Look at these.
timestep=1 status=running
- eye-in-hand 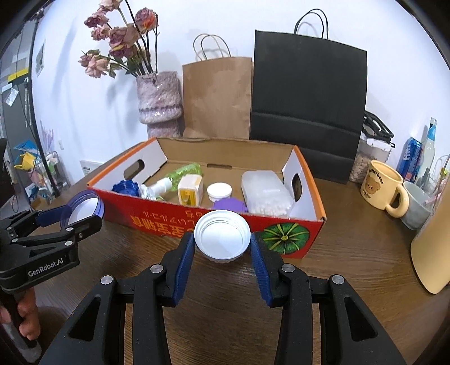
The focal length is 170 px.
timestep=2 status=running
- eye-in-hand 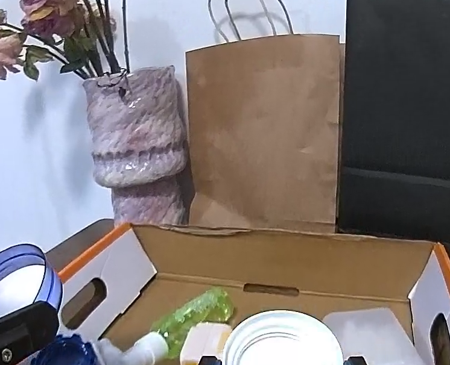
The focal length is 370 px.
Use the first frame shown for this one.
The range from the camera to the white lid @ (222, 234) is 117 mm.
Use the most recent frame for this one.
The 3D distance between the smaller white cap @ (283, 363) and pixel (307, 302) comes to 244 mm.
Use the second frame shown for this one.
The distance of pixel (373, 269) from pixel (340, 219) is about 61 mm.
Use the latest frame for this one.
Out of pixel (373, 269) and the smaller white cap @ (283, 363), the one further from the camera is pixel (373, 269).
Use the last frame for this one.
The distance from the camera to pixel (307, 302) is 338 mm.
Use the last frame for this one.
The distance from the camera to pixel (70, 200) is 710 mm.
